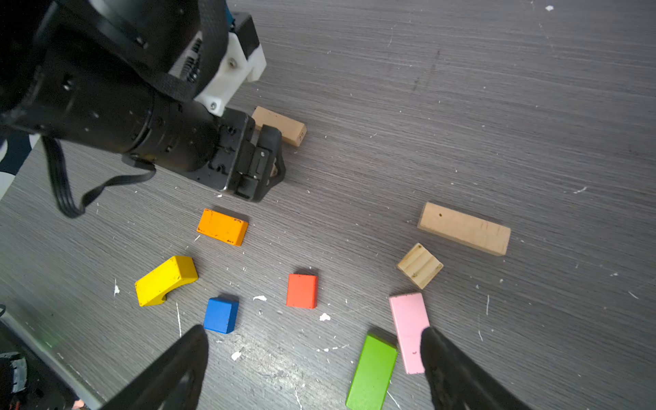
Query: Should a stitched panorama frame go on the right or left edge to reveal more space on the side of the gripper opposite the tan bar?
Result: left
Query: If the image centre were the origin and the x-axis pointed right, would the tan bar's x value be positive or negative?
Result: positive
